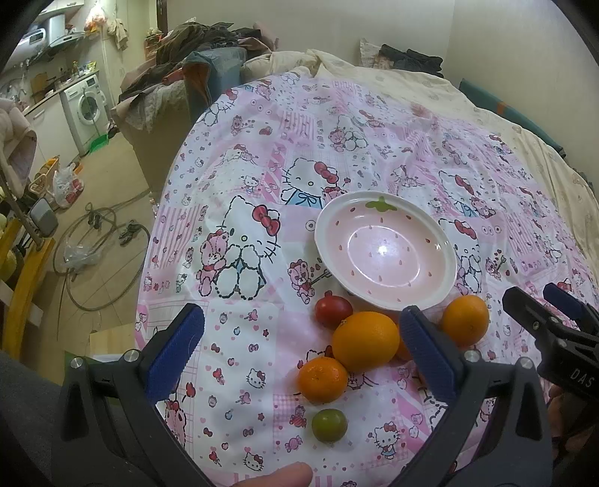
the depth at pixel 398,254 in mm?
300
what is distance of pixel 274,301 to the camera
I need it in mm.
225
For the log: distance between the small green fruit at 330,424 and pixel 132,330 in mm?
622
The small green fruit at 330,424 closer than 100 mm to the lens?
No
Not the pixel distance, the real one: how far is pixel 274,301 from pixel 171,283 in mm?
133
What's the distance from my viewpoint to pixel 199,174 in mm?
363
Looking at this photo, what's the depth of pixel 328,404 in mm?
169
